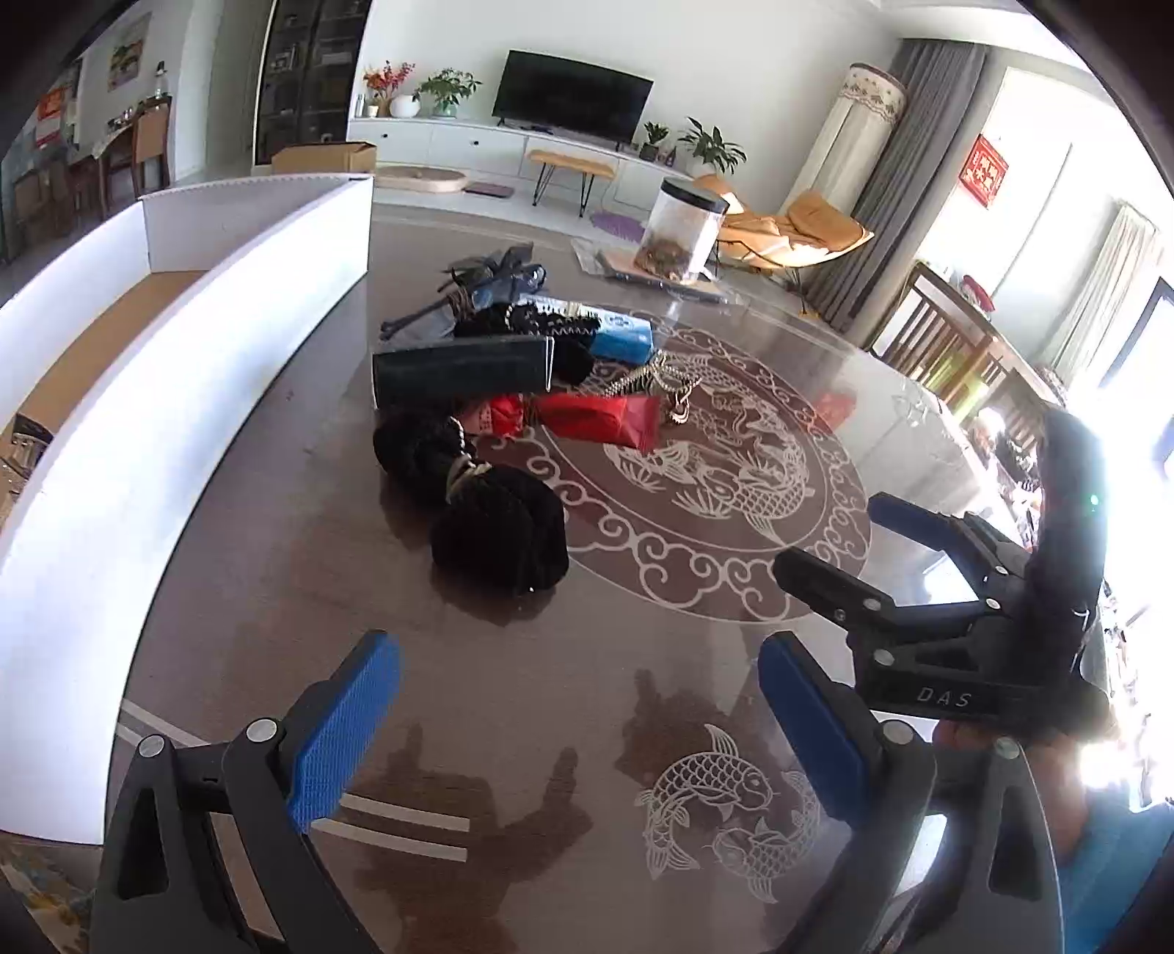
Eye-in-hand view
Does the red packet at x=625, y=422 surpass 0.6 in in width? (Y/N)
Y.
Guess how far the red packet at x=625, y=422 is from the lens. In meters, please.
~0.288 m.
